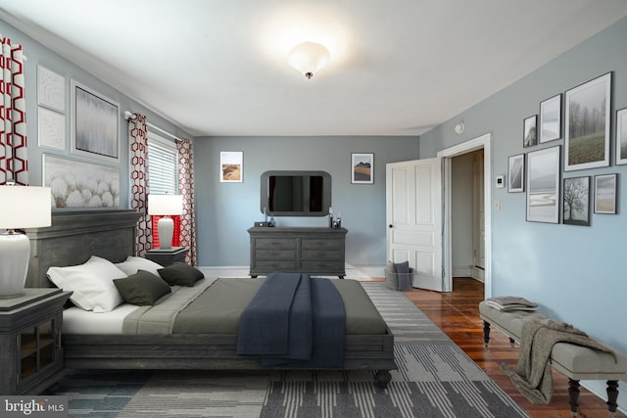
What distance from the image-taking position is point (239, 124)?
4730 mm

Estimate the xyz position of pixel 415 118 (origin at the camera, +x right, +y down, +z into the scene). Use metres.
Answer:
(1.50, -1.32, 4.48)

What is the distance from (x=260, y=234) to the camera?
4.82 m

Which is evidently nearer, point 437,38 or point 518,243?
point 437,38

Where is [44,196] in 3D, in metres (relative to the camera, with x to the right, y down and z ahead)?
(-1.66, -0.08, 1.88)

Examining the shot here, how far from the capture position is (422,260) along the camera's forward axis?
4.75 meters

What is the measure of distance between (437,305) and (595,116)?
2689mm

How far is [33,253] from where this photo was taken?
7.17 ft

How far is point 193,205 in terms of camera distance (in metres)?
5.17

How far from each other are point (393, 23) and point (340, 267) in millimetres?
3513

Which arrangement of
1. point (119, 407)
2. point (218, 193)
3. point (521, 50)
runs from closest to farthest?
1. point (119, 407)
2. point (521, 50)
3. point (218, 193)

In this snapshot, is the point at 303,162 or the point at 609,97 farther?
the point at 303,162

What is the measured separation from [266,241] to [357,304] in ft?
8.64

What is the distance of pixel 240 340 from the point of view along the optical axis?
208cm

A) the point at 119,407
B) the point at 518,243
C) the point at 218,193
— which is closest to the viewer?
the point at 119,407

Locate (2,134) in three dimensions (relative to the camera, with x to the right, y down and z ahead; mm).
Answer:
(-2068, -495, 2027)

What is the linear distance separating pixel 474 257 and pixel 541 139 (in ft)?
10.3

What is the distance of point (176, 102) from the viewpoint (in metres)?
3.73

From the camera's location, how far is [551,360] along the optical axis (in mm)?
2012

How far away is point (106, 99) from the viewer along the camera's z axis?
3150 mm

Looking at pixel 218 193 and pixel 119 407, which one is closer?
pixel 119 407

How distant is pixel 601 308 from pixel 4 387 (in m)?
3.76

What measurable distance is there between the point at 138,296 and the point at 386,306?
285 cm
